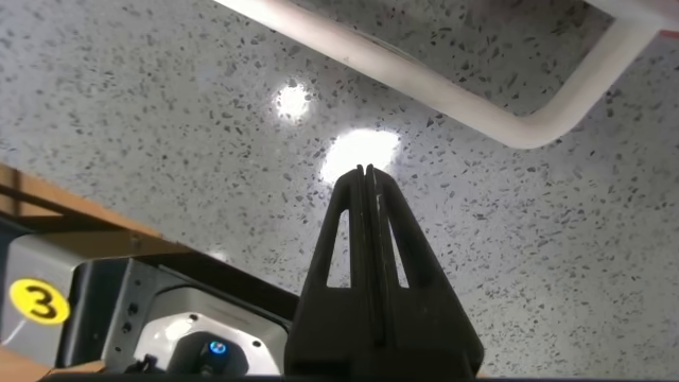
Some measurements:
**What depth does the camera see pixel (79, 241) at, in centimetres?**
28.8 cm

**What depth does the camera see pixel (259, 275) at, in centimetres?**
22.4 cm

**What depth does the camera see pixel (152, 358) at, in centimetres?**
32.6 cm

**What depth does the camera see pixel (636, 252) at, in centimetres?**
18.1 cm

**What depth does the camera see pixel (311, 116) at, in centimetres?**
16.8 cm

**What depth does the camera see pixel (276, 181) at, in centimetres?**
18.8 cm

